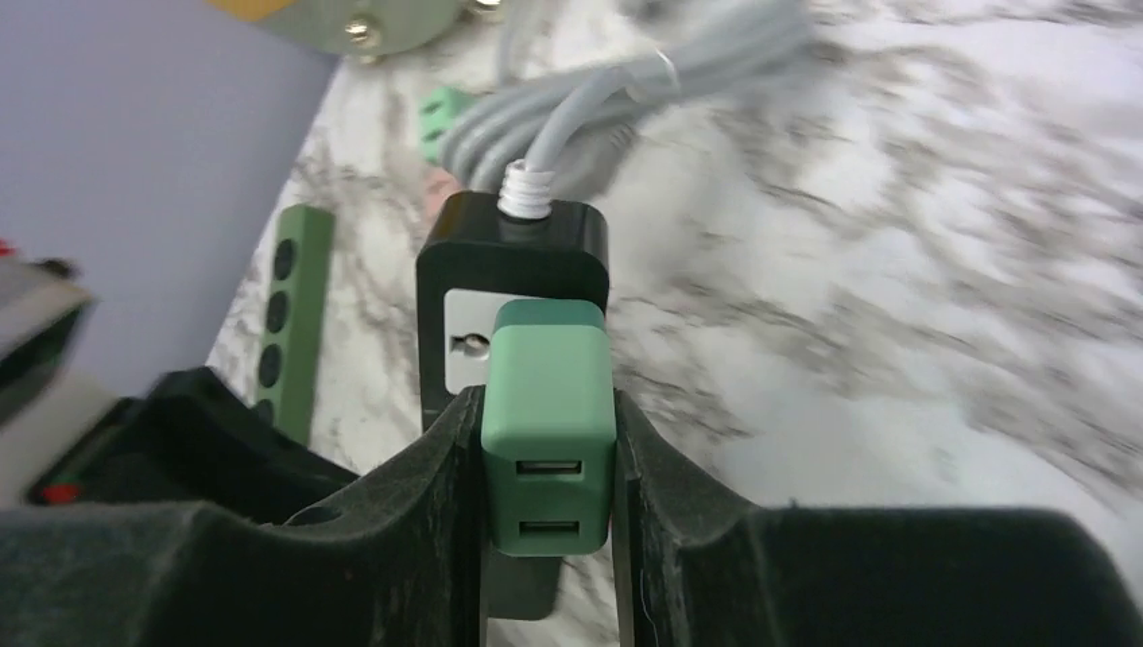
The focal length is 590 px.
A robot computes the horizontal offset from the green charger plug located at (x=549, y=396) to the green power strip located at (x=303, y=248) in image pixels, with x increasing rightward. Is that offset positive or negative? negative
Someone faces the lens and wants the green power strip. Starting from the green charger plug, which way should they reach, their left or right? right
If a scanner read this picture from top to bottom, which of the green charger plug or the green power strip would get scanned last? the green charger plug
If you moved straight from the lens to each object at the same pace, which trip, to the green power strip or the green charger plug, would be slower? the green power strip
After applying np.flipud to the image, which would appear lower, the green power strip or the green charger plug? the green power strip
If the rule is 'grab the green power strip unless it is farther from the camera than the green charger plug', should the green power strip be grabbed? no
